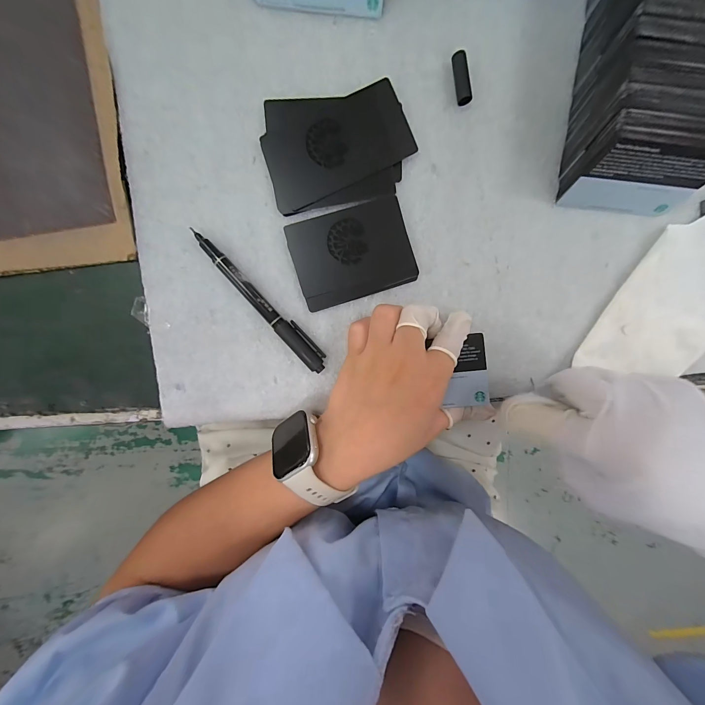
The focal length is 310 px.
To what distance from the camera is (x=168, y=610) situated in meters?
0.185

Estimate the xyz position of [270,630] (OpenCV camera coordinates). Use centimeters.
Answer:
(-4.0, 13.8, 15.2)

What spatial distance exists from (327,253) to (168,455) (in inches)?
40.92

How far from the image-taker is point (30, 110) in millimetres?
196

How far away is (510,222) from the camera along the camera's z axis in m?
0.231

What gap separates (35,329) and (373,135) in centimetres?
27.6

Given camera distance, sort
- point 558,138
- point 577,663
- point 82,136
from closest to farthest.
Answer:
point 577,663 < point 82,136 < point 558,138

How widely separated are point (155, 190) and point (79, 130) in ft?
0.180

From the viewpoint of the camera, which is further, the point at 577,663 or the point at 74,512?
the point at 74,512

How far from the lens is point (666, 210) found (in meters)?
0.232

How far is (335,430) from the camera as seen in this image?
214mm

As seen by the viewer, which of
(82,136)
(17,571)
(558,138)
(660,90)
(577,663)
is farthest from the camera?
(17,571)

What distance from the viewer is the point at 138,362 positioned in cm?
22.6

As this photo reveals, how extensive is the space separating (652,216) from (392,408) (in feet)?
0.820

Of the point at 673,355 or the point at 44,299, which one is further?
the point at 673,355

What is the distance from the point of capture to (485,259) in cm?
23.5

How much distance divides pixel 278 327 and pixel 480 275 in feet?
0.518

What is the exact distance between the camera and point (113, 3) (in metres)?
0.197

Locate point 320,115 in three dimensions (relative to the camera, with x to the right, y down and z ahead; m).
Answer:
(-0.022, -0.164, 0.213)

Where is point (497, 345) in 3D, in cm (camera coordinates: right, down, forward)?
(11.4, -0.6, 24.2)

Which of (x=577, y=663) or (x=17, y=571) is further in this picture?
(x=17, y=571)

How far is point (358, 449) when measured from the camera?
204 mm

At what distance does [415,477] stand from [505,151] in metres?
0.302
